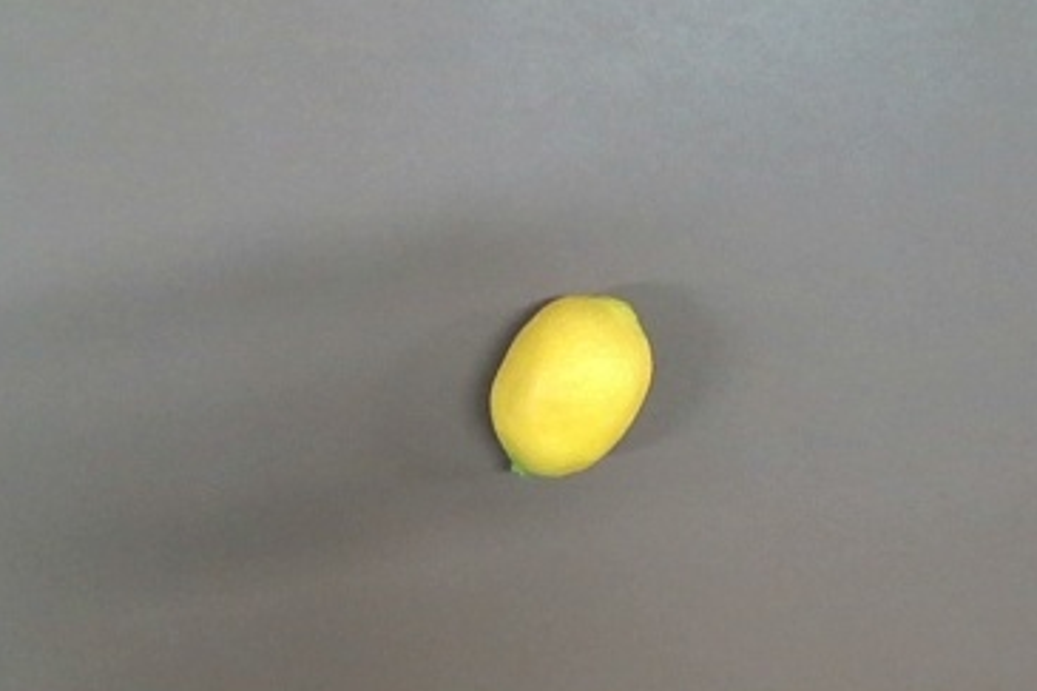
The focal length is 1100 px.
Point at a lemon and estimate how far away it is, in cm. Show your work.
Location: (572, 385)
Endpoints: (527, 473), (614, 297)
Apparent span = √((614 − 527)² + (473 − 297)²) = 196 px
True span ≈ 8.7 cm
Depth = focal length × true span / apparent span = 1100 × 8.7 / 196 = 48.8 cm
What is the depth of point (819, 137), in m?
0.488
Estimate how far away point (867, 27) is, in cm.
47.3
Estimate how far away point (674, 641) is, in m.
0.563
